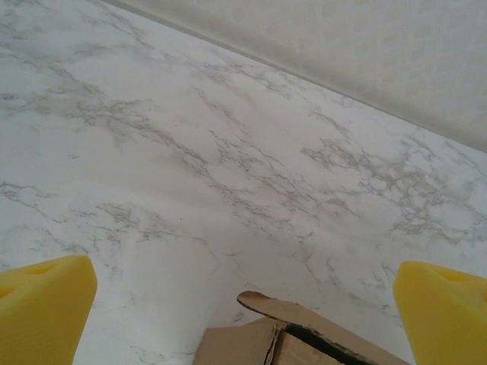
Looking down the gripper's axis, the fingertips are behind the box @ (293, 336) by 0.049 m.
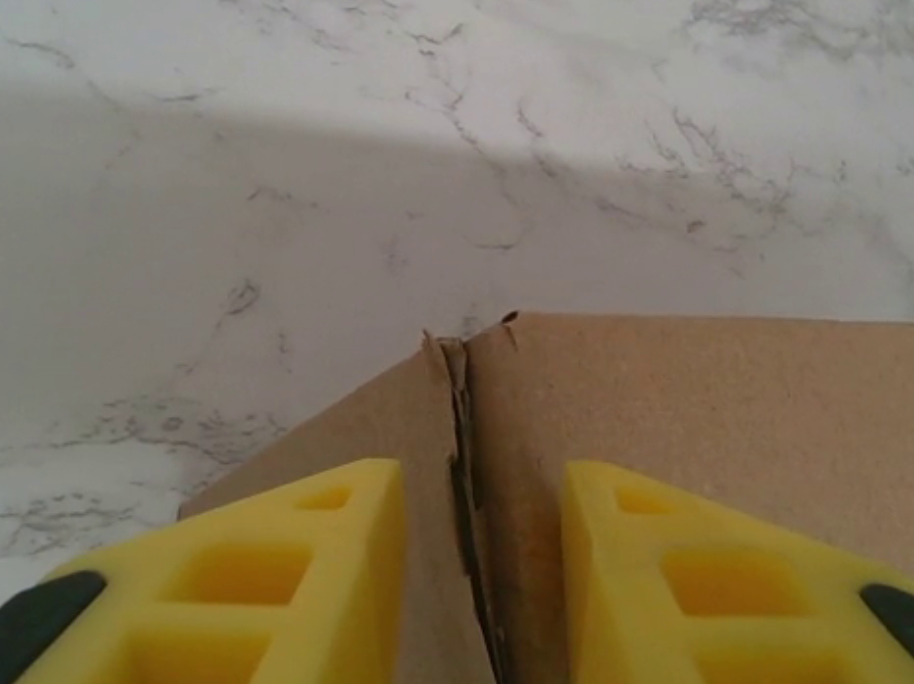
Looking down the gripper's axis, the fingertips are behind the cardboard @ (767, 402) by 0.041 m.
